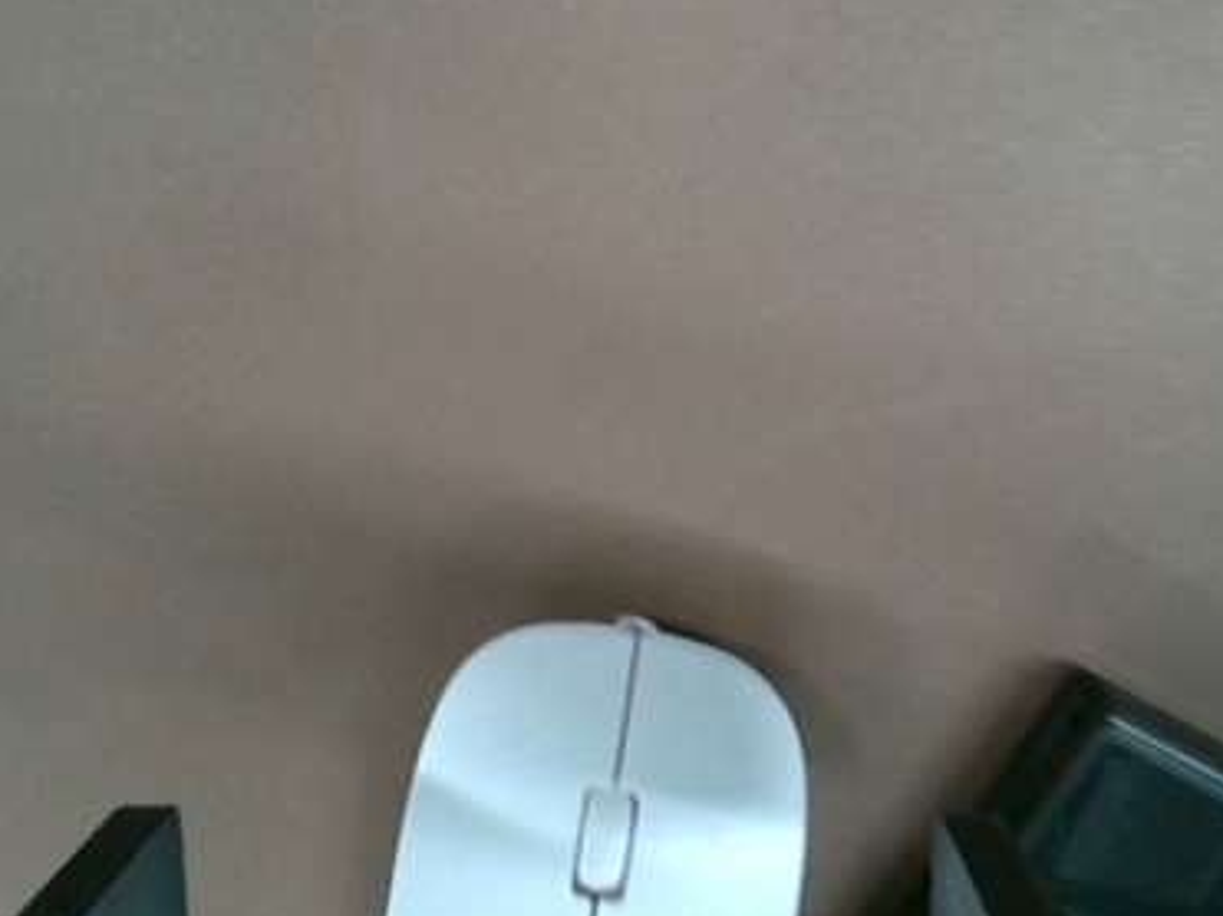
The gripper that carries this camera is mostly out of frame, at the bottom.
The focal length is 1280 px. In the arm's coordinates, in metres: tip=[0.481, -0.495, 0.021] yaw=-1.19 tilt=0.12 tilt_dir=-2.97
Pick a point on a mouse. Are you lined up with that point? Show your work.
Mouse: pixel (598, 884)
Going straight down, the gripper lands at: (563, 877)
Error right in the picture ≈ 0.004 m
Error up in the picture ≈ -0.001 m
Picture right, in the arm's axes = (cos(yaw), sin(yaw)) = (cos(-1.19), sin(-1.19)) = (0.372, -0.928)
Picture up, in the arm's axes = (-sin(yaw), cos(yaw)) = (0.928, 0.372)
Move = error right × picture right + error up × picture up = 0.004 × (0.372, -0.928) + (-0.001) × (0.928, 0.372) = (0.001, -0.004) m
New position = tip + move = (0.481, -0.495) + (0.001, -0.004) = (0.482, -0.499) m
Distance to move = √(0.001² + (-0.004)²) = 0.004 m
Lined up (within 0.02 m)? 0.004 < 0.02, so yes
